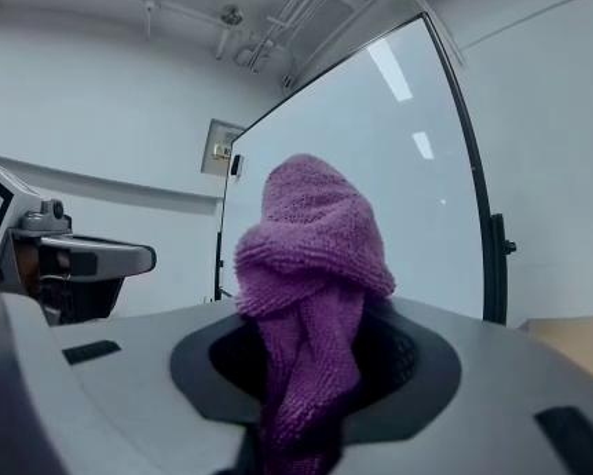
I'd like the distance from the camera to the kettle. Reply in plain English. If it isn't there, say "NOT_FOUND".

NOT_FOUND

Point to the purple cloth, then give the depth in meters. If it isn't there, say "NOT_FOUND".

(306, 298), 0.08 m

